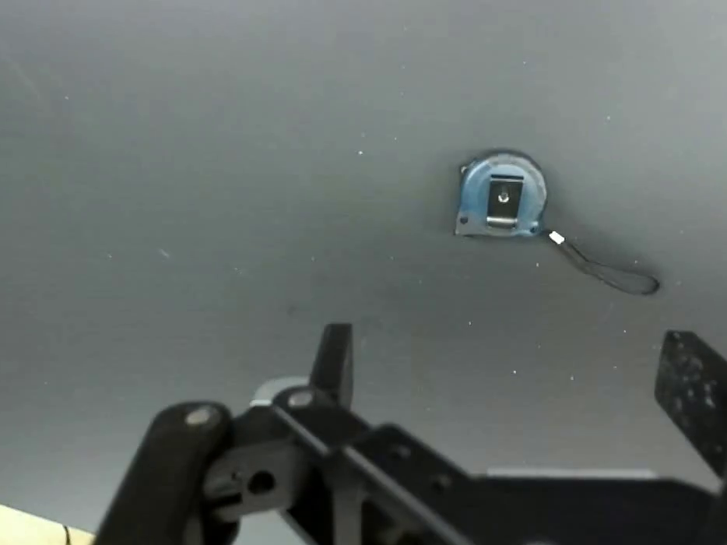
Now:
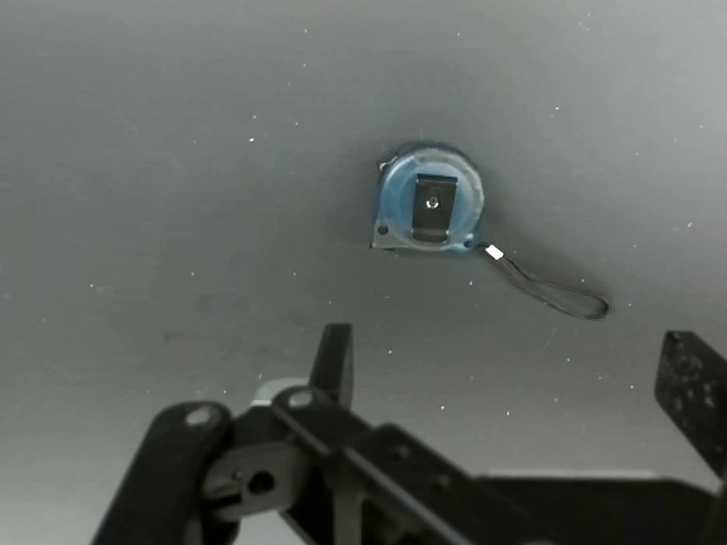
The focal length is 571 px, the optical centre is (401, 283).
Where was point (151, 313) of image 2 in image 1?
[279, 290]
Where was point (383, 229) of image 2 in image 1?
[464, 219]
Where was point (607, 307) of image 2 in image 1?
[658, 284]
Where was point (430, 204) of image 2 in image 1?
[501, 198]
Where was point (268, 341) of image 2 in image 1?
[370, 314]
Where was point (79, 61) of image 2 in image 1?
[235, 96]
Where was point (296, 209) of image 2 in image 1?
[394, 205]
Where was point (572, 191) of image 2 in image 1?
[623, 186]
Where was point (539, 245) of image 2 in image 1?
[595, 232]
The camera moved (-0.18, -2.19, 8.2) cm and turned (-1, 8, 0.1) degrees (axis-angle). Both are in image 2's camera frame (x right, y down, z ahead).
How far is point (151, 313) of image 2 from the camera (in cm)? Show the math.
Match in image 1: (279, 290)
Lens distortion: small
Without the rotation = (279, 290) rotated by (1, -8, -0.1) degrees = (193, 280)
Shift in x = 193 − 151 = 42 px
Pixels from centre = 193 − 401 = -208 px
Depth = (focal length × move right − pixels from centre × move ahead) / shift = (571 × (-0.18) − (-208) × 8.2) / 42 = (-102.78 − (-1705.6)) / 42 = 1602.82 / 42 = 38.2 cm
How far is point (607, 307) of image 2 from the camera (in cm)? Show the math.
Match in image 1: (658, 284)
Lens distortion: small
Without the rotation = (658, 284) rotated by (1, -8, -0.1) degrees = (567, 274)
Shift in x = 567 − 607 = -40 px
Pixels from centre = 567 − 401 = 166 px
Depth = (focal length × move right − pixels from centre × move ahead) / shift = (571 × (-0.18) − 166 × 8.2) / (-40) = (-102.78 − 1361.2) / (-40) = -1463.98 / (-40) = 36.6 cm
